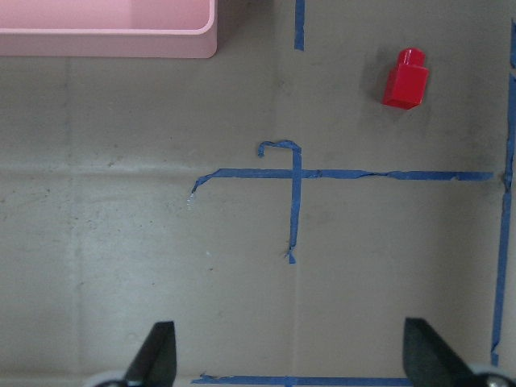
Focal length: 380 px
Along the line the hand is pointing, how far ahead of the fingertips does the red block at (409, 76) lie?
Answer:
24.1 cm
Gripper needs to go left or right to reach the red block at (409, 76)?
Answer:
Right
